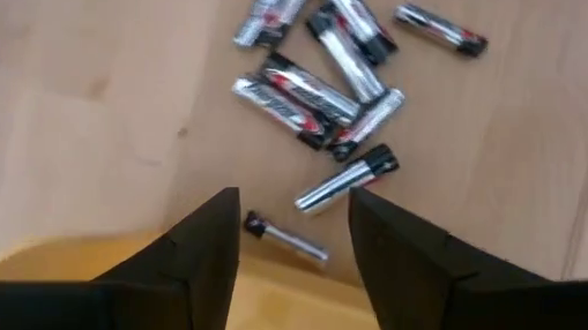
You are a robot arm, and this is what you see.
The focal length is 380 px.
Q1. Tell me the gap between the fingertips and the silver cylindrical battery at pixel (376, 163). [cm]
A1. About 7.2 cm straight-line.

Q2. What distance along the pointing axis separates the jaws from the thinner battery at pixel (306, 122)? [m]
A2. 0.068 m in the pointing direction.

